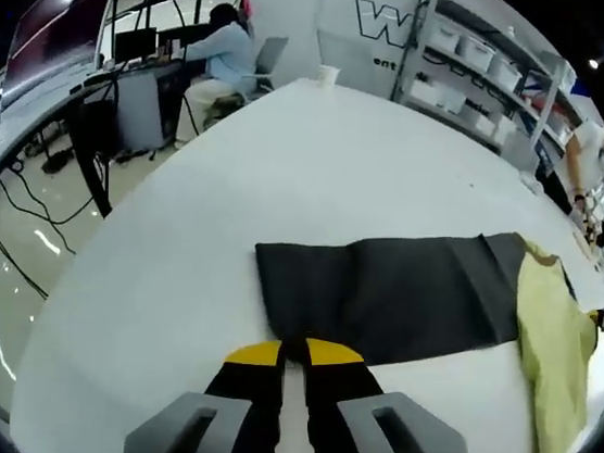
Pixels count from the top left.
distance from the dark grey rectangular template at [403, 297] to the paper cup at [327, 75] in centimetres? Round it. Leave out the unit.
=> 73
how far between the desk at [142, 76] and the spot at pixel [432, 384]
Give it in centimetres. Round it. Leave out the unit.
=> 207
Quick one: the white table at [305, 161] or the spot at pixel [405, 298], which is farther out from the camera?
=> white table at [305, 161]
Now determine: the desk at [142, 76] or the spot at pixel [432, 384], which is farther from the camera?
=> desk at [142, 76]
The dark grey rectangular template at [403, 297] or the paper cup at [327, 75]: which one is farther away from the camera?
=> paper cup
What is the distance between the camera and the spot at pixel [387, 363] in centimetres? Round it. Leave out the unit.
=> 13
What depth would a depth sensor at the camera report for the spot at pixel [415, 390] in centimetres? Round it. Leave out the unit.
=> 12
